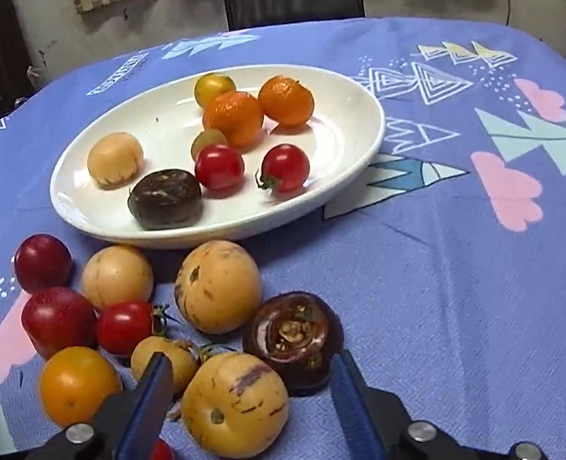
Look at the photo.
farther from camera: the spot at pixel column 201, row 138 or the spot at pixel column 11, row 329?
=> spot at pixel column 201, row 138
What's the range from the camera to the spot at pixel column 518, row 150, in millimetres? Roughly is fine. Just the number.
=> 256
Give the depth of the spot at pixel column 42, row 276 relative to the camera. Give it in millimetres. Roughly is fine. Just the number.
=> 191
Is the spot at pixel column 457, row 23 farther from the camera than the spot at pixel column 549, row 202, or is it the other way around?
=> spot at pixel column 457, row 23
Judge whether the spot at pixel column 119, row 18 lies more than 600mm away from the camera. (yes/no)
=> yes
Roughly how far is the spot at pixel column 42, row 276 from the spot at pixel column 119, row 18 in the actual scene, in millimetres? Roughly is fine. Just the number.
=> 1475
